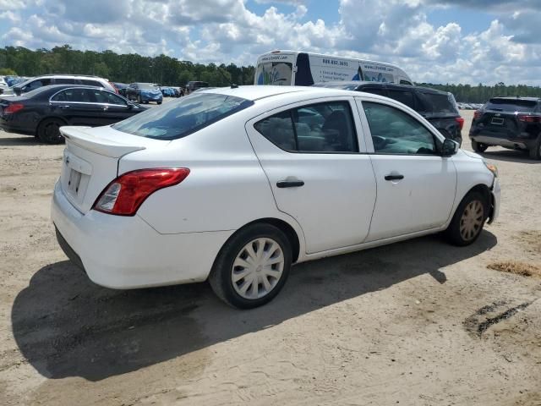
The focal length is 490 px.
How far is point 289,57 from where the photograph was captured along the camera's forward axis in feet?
46.7

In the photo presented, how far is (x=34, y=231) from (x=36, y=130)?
25.4 feet

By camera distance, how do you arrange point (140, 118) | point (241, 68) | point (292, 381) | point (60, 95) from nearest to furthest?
point (292, 381), point (140, 118), point (60, 95), point (241, 68)

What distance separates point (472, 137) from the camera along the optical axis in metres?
14.5

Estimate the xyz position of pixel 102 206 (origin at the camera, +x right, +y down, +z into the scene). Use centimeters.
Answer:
(-110, 3, 323)

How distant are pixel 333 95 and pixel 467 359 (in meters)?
2.36

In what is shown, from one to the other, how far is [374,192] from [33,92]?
1092 centimetres

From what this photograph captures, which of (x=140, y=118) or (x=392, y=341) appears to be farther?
(x=140, y=118)

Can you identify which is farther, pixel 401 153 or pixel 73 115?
pixel 73 115

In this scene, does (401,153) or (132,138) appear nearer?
(132,138)

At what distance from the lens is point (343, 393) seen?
2.92m

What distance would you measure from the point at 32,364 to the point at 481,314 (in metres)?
3.32

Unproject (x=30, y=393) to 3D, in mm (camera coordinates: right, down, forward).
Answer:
(-1367, 1084, 2793)

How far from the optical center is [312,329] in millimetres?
3617

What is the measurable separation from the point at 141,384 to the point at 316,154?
7.11 feet

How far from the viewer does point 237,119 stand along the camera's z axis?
367 centimetres

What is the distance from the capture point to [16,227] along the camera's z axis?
5562 millimetres

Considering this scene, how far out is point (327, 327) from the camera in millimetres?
3650

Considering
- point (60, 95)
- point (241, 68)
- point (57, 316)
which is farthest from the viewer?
point (241, 68)

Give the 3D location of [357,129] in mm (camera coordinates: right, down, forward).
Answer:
(773, -646, 4340)

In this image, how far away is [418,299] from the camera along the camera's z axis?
420 centimetres

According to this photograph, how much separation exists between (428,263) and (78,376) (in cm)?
348

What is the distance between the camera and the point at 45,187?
297 inches
